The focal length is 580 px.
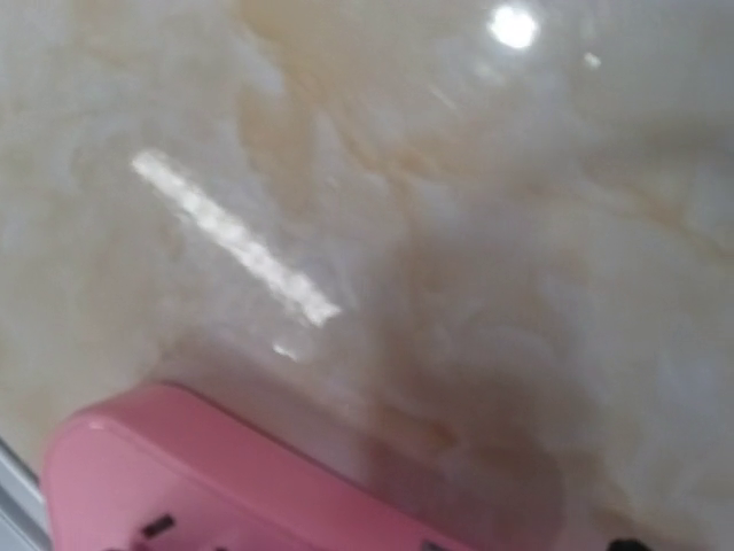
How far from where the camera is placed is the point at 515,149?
0.333 feet

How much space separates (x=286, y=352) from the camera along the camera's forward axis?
117mm

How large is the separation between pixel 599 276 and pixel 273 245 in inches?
2.44

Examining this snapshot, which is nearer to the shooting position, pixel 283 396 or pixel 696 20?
pixel 696 20

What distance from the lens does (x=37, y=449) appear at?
13.8 centimetres

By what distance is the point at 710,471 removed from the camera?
102 millimetres

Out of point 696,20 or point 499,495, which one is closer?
point 696,20

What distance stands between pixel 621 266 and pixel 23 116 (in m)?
0.13

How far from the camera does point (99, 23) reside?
11.5cm

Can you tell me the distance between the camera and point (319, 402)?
0.385ft

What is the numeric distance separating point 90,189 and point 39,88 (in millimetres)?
28

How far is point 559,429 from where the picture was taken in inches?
4.23

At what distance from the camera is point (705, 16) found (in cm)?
9.0

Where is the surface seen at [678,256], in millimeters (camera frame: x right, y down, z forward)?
(57, -4, 98)

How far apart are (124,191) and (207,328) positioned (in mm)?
35

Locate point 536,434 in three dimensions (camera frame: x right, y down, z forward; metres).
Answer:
(0.034, 0.031, 0.109)

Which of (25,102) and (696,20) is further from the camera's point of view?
(25,102)

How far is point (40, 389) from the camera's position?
13.4 cm

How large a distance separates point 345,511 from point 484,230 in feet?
0.18

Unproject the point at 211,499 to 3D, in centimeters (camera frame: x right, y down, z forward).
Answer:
(-2.5, 3.7, 9.2)

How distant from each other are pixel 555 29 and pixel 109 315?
0.358ft
